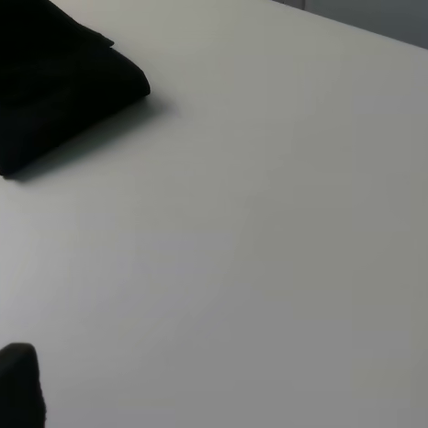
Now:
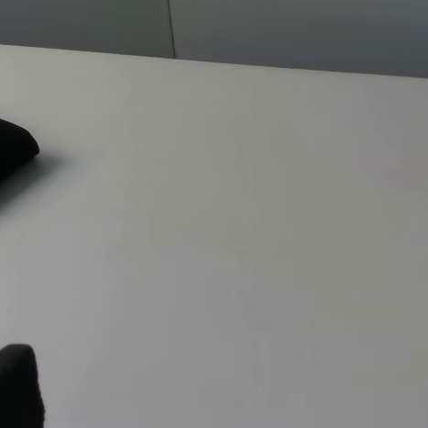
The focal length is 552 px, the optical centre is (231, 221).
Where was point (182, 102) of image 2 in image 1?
[303, 64]
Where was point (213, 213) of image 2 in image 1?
[307, 203]
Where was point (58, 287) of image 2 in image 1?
[143, 247]
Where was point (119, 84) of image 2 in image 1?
[243, 27]
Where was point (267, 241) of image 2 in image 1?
[356, 250]
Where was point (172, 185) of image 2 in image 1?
[272, 160]
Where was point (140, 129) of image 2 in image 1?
[253, 86]
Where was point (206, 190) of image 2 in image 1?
[305, 175]
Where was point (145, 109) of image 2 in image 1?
[263, 64]
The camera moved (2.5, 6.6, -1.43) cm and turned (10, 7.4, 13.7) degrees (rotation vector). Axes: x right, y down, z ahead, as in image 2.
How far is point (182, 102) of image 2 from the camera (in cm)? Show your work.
In image 1: (303, 64)
Lens distortion: small
Corrected for the turn = (303, 64) rotated by (-10, -7.4, -13.7) degrees = (204, 160)
Shift in y = 160 - 102 = 58 px
Pixels from centre = 160 - 221 = -61 px
Depth = (focal length * move down - pixels from centre * move ahead) / shift = (552 * 6.6 - (-61) * (-1.43)) / 58 = (3643.2 - 87.23) / 58 = 3555.97 / 58 = 61.3 cm
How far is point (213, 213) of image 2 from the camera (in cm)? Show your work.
In image 1: (307, 203)
Lens distortion: small
Corrected for the turn = (307, 203) rotated by (-10, -7.4, -13.7) degrees = (241, 290)
Shift in y = 290 - 213 = 77 px
Pixels from centre = 290 - 221 = 69 px
Depth = (focal length * move down - pixels from centre * move ahead) / shift = (552 * 6.6 - 69 * (-1.43)) / 77 = (3643.2 - (-98.67)) / 77 = 3741.87 / 77 = 48.6 cm
